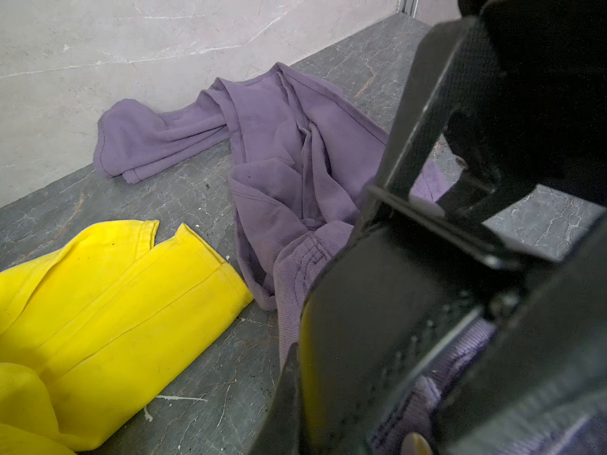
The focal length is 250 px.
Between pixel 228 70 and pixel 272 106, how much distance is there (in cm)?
13.4

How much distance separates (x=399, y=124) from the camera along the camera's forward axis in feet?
0.243

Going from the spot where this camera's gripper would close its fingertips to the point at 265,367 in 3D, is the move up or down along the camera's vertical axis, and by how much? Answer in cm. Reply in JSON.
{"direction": "down", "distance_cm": 9.0}

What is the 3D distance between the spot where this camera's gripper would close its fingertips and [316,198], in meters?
0.256

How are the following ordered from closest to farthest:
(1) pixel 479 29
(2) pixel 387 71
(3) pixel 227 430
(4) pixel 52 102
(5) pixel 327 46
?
(1) pixel 479 29
(3) pixel 227 430
(4) pixel 52 102
(2) pixel 387 71
(5) pixel 327 46

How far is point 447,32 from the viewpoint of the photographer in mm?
64

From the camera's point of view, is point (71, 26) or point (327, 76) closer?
point (71, 26)

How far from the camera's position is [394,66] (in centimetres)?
50.3

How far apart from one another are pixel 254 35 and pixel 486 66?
527 millimetres

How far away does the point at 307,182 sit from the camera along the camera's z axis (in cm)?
35.3

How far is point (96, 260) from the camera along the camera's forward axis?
351 mm

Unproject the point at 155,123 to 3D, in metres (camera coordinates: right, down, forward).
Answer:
(-0.237, -0.158, 0.413)

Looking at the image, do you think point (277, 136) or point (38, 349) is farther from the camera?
point (277, 136)

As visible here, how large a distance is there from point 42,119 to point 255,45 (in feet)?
1.177

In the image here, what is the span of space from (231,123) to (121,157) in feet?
0.571

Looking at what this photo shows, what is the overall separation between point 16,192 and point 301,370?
23.00 inches

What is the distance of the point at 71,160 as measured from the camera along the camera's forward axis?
0.439 metres

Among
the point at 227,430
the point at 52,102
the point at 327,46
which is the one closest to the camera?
the point at 227,430

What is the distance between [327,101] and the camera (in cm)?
40.8

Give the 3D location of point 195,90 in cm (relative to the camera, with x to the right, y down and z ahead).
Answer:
(-20.2, -24.3, 47.8)

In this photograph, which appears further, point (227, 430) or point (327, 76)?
point (327, 76)

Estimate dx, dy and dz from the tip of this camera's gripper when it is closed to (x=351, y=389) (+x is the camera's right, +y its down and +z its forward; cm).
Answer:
(0.7, -1.2, -3.8)

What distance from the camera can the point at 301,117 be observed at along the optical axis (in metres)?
0.429

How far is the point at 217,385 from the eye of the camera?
0.892 ft

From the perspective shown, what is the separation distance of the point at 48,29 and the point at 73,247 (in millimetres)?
266

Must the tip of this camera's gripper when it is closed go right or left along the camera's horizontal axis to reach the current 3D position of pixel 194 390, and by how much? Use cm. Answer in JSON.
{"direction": "left", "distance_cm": 11.4}

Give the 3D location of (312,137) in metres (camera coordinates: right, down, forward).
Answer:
(0.014, -0.132, 0.390)
